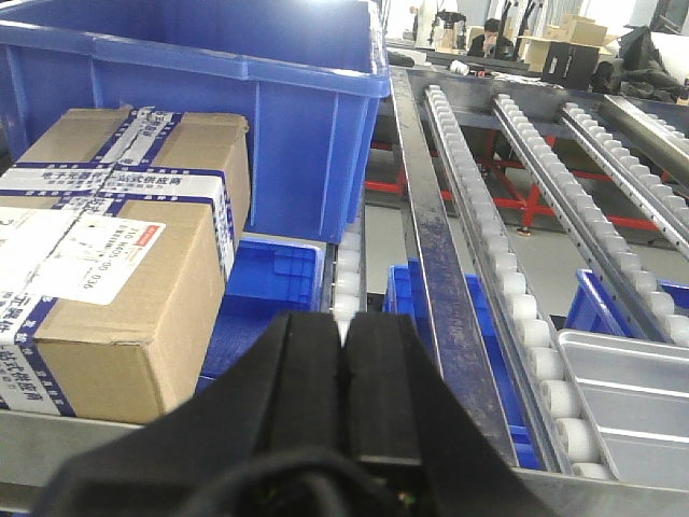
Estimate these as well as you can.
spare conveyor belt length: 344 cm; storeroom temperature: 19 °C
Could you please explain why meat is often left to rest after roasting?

Resting lets the juices settle back through the meat, so it stays moist when it is carved.

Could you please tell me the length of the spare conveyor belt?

344 cm

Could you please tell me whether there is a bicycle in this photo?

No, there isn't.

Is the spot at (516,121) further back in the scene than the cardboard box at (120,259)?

Yes

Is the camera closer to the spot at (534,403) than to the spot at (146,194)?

No

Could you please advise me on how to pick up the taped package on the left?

Please grip it firmly on opposite sides and lift it evenly without crushing the carton.

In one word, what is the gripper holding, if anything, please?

Nothing

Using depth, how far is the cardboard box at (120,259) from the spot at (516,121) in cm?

87.7 centimeters

